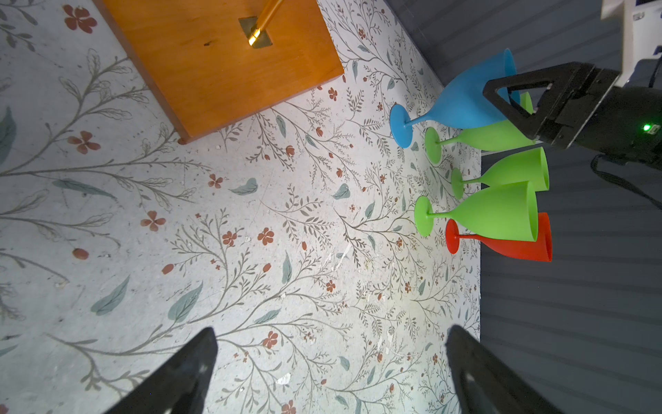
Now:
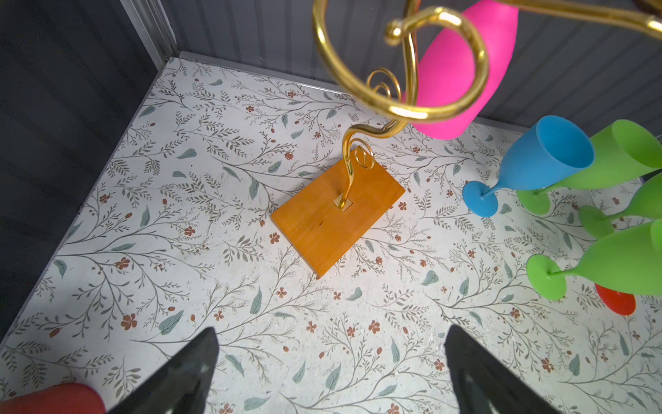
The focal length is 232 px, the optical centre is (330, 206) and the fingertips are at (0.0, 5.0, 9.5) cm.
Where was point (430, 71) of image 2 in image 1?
out of view
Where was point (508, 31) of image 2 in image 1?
out of view
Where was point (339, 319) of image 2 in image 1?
[212, 218]
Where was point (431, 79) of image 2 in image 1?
out of view
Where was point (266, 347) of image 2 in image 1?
[15, 246]
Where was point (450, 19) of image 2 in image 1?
out of view
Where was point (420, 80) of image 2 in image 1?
out of view
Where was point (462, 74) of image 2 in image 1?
out of view
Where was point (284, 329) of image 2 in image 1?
[81, 216]
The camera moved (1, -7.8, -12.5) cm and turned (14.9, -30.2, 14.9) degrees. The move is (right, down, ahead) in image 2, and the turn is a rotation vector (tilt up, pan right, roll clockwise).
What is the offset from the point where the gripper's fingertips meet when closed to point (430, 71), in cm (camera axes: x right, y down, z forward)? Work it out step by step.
Match in image 1: out of view, so can't triangulate
Depth: about 22.4 cm
Right of the camera: about 9.6 cm
Down from the camera: about -12.2 cm
Offset = (right, down, depth) - fingertips = (9.6, -12.2, 22.4) - (0.0, 5.0, 9.5) = (9.6, -17.2, 12.9) cm
If I closed now, would that point be between the fingertips? no
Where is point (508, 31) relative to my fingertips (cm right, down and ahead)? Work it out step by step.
Match in image 1: out of view, so can't triangulate
Depth: about 18.5 cm
Right of the camera: about 14.1 cm
Down from the camera: about -13.1 cm
Offset = (right, down, depth) - fingertips = (14.1, -13.1, 18.5) - (0.0, 5.0, 9.5) = (14.1, -18.1, 9.0) cm
If I closed now, would that point be between the fingertips? no
